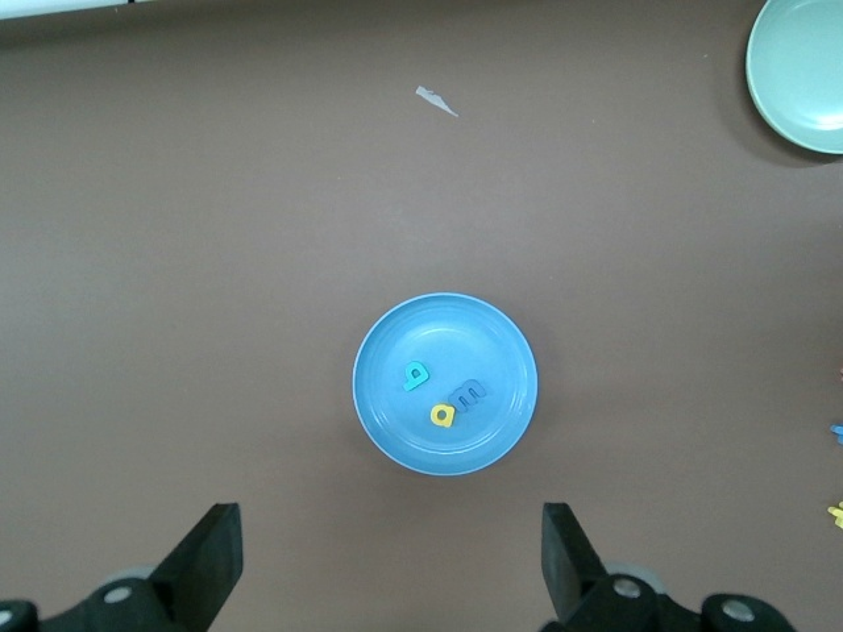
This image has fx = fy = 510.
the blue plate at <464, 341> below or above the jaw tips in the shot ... Above.
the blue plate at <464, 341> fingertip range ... 40.4 centimetres.
